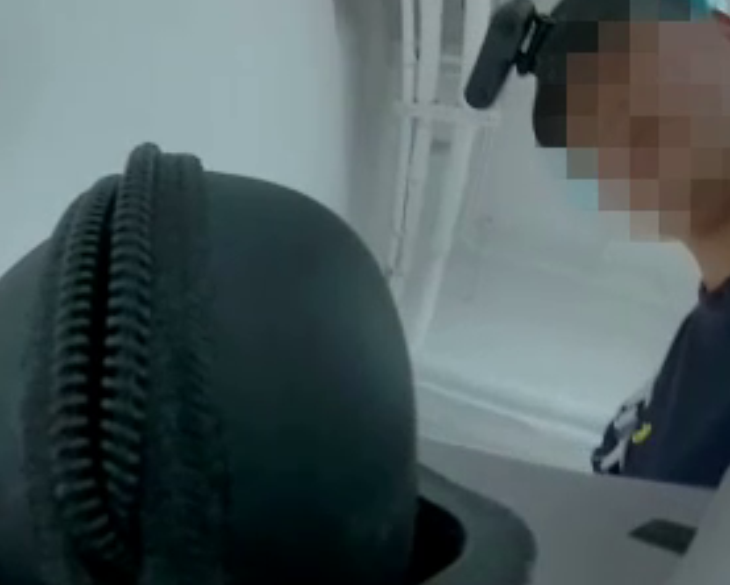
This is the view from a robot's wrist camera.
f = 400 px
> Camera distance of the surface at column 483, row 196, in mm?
That's 2570 mm.
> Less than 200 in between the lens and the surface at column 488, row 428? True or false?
True
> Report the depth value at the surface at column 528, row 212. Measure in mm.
Somewhere near 2541 mm.
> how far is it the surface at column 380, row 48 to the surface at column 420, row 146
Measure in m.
Around 0.513 m.
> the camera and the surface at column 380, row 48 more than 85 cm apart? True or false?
True
